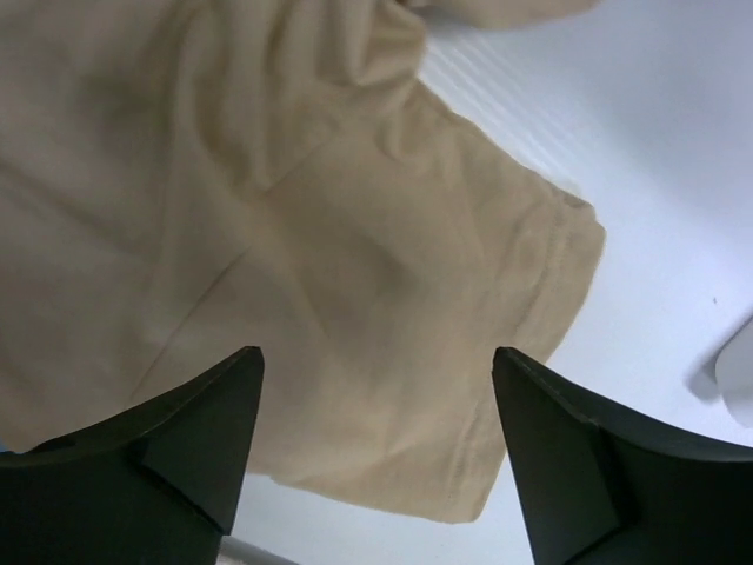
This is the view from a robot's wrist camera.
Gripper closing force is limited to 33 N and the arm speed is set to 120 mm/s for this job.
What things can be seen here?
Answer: Tan cloth, white surface, dark gripper fingers, part of a white object
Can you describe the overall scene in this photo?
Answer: A piece of tan fabric lies partly rumpled on a white surface, filling much of the view. Two dark gripper fingers reach in from the bottom corners. Part of a white object shows at the right edge.
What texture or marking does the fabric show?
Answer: Soft folds, wrinkles and seam-like lines
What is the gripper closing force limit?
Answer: 33 N
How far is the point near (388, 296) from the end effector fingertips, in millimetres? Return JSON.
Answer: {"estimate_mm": 51}
